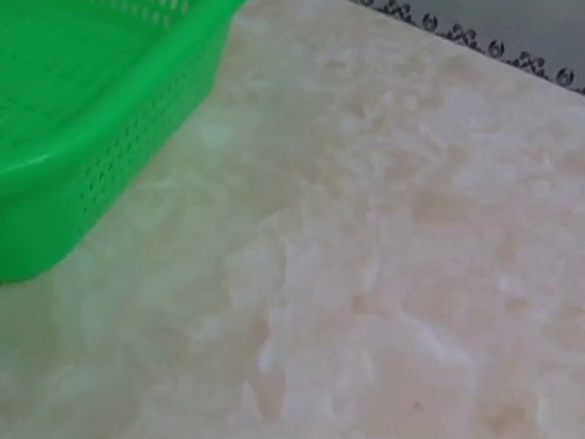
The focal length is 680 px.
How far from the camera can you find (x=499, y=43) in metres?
0.555

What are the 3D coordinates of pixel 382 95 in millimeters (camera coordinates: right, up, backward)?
(58, 77, -435)

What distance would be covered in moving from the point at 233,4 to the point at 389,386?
0.179 m

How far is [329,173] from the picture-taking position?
37.9cm

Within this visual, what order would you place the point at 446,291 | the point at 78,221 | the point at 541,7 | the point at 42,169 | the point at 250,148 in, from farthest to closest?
1. the point at 541,7
2. the point at 250,148
3. the point at 446,291
4. the point at 78,221
5. the point at 42,169

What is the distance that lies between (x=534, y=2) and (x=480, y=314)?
306 mm

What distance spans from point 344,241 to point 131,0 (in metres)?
0.207

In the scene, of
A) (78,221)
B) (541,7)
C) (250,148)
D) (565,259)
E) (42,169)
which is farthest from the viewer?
(541,7)

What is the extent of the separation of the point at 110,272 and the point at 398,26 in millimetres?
290

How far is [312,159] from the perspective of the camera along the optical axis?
385mm

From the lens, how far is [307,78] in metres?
0.438

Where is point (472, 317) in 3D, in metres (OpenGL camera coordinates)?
(0.086, -0.047, -0.317)

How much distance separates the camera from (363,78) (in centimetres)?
44.5

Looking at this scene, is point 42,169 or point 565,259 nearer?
point 42,169

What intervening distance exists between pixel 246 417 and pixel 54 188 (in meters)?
0.115

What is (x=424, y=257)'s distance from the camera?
34.2 cm

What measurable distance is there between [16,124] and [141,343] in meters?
0.154

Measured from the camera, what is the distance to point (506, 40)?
550 millimetres

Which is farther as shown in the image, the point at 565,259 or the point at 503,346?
the point at 565,259

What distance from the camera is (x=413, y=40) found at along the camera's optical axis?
1.591 ft

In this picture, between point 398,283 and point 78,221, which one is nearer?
point 78,221

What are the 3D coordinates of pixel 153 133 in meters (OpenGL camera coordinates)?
(-0.067, 0.041, -0.340)

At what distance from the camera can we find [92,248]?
12.73 inches
